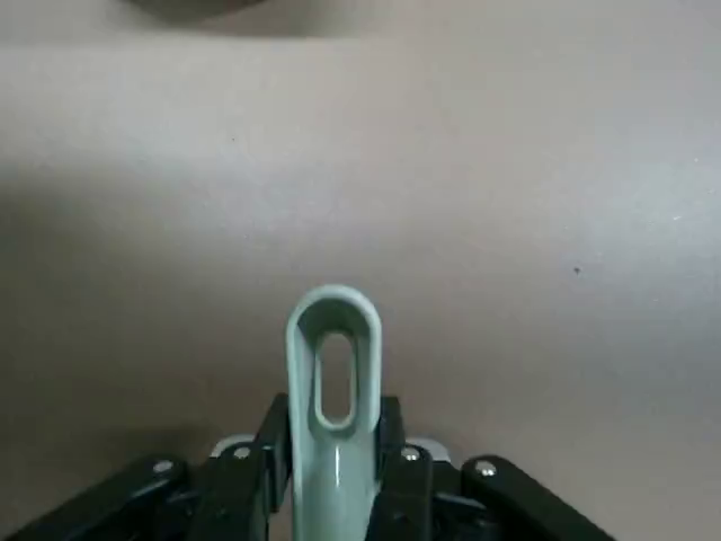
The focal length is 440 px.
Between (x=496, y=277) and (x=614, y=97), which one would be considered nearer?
(x=496, y=277)

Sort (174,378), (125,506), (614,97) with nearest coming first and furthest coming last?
(125,506) < (174,378) < (614,97)

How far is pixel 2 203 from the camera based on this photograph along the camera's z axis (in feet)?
0.888

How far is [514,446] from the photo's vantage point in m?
0.243

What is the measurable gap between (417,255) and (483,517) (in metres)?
0.186

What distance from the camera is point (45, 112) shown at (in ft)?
0.941

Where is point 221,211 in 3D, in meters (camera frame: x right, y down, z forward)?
(-0.088, -0.041, 0.273)

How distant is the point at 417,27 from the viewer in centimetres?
30.9

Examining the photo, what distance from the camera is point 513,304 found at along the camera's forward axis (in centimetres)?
26.3

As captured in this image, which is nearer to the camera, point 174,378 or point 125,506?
point 125,506

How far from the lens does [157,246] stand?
0.266 m

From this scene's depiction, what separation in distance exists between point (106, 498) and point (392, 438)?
6.8 centimetres

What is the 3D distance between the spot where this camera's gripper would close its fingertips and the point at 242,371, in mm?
111

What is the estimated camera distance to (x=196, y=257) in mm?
265

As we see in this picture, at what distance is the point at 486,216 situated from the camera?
0.276 metres

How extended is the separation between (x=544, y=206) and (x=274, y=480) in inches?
9.24

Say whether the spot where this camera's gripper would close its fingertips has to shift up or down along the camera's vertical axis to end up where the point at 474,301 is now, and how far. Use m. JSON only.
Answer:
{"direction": "up", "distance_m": 0.036}

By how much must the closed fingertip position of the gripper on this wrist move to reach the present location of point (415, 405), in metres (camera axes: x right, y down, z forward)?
(0.038, 0.022, 0.091)

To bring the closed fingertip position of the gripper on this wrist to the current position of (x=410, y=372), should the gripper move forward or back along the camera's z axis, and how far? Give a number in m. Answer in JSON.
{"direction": "forward", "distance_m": 0.095}

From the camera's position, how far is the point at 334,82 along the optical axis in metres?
0.297

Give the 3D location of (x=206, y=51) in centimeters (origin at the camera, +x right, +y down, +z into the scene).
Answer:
(-10.8, -15.7, 30.1)

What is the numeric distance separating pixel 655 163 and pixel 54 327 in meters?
0.389

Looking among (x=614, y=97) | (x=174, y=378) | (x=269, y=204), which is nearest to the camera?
(x=174, y=378)

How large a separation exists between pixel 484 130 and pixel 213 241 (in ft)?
0.625

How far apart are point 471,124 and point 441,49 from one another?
0.062m

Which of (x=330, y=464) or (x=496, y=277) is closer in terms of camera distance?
(x=330, y=464)

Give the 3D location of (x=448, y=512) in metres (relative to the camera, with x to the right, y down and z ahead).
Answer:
(0.019, 0.053, 0.098)
